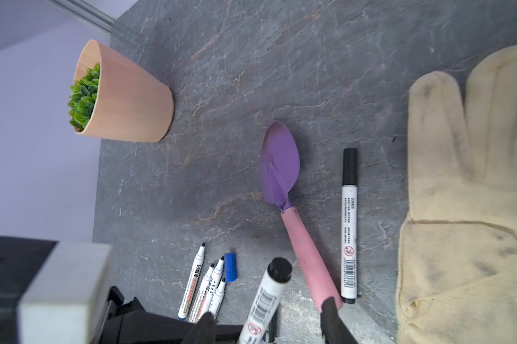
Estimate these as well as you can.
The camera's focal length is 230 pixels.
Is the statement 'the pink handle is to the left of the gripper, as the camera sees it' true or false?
false
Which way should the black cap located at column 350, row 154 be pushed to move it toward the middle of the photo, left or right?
left
